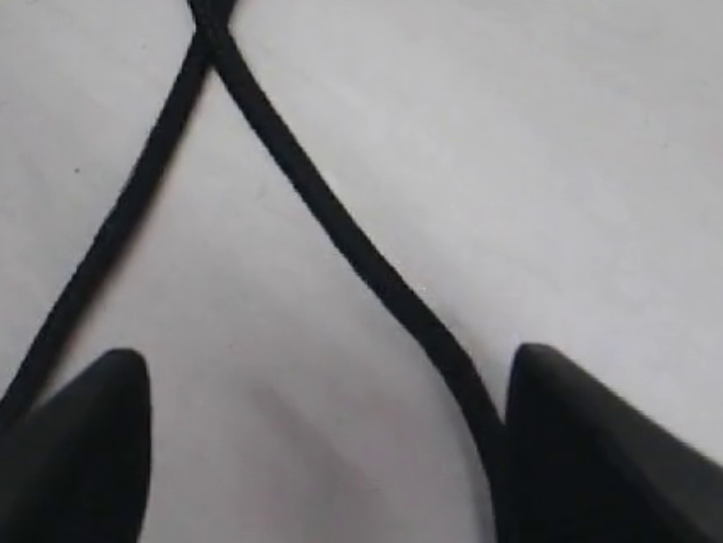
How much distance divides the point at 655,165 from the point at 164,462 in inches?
5.21

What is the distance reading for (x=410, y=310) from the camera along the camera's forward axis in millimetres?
195

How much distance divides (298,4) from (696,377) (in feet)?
0.413

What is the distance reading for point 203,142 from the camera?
7.87 inches

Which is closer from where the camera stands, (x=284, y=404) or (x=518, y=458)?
(x=518, y=458)

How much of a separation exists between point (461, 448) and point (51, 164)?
118mm

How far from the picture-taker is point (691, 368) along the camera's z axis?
195 mm

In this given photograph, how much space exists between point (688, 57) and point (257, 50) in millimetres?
101

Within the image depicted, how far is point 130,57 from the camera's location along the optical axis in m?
0.201

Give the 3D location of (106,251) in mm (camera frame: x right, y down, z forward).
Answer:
(-61, -5, 196)

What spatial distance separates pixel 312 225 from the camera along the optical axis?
7.81 inches

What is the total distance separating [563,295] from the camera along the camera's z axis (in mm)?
197

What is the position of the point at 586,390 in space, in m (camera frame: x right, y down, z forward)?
(0.027, 0.014, 0.105)

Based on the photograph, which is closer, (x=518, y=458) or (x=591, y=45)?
(x=518, y=458)

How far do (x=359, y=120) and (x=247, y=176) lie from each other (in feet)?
0.099

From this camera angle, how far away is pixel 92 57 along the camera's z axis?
202mm

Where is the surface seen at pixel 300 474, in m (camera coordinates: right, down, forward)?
(-0.014, 0.046, 0.195)

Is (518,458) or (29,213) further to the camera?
(29,213)

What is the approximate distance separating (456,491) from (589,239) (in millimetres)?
65

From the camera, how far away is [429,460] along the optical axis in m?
0.195

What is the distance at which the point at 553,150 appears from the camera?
0.199 m
